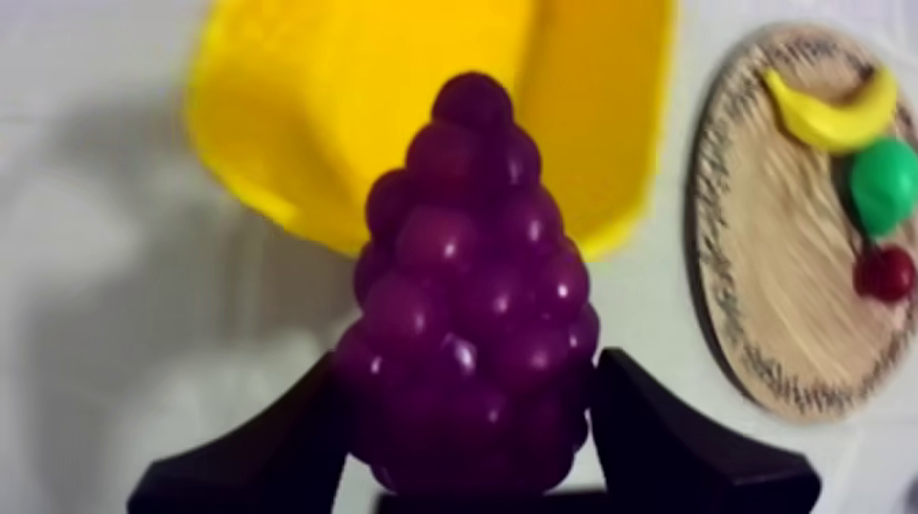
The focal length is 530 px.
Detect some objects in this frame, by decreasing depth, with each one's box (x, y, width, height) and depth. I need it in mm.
1. round wooden board: [686, 26, 232, 396], 346 mm
2. red toy fruit: [855, 246, 62, 57], 328 mm
3. yellow toy banana: [764, 67, 134, 87], 315 mm
4. green toy fruit: [850, 137, 68, 101], 305 mm
5. yellow plastic bowl: [186, 0, 489, 258], 284 mm

